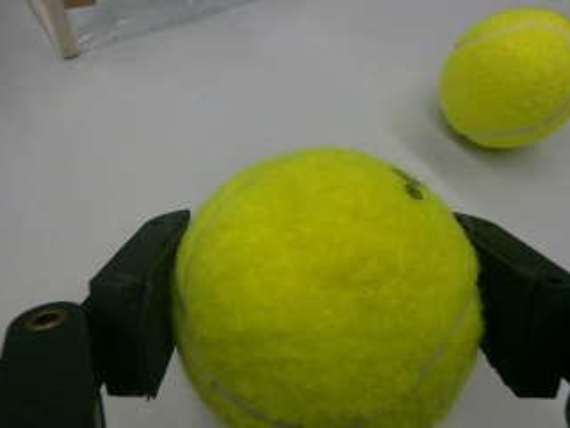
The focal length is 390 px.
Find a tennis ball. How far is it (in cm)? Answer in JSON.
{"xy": [328, 309], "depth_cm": 6.5}
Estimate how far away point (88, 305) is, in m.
0.068
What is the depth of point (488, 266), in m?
0.079
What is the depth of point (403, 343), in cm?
6.5
